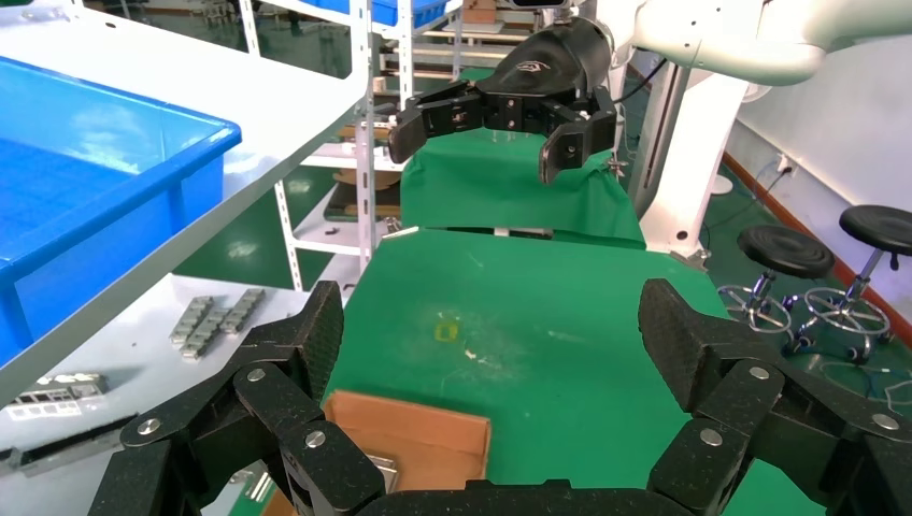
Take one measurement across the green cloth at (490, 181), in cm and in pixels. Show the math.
True size ≈ 63.6 cm
Opposite edges: (403, 172), (626, 195)
Apparent size = √((626 − 403)² + (195 − 172)²) = 224 px
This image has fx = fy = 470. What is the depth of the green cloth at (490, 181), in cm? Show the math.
Distance = focal length × true size ÷ apparent size = 470 × 63.6 ÷ 224 = 133.4 cm
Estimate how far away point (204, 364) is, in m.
0.75
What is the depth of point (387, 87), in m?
2.08
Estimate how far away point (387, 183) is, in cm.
173.4
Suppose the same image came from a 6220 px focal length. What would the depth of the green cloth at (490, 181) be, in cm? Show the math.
Distance = focal length × true size ÷ apparent size = 6220 × 63.6 ÷ 224 = 1766.0 cm
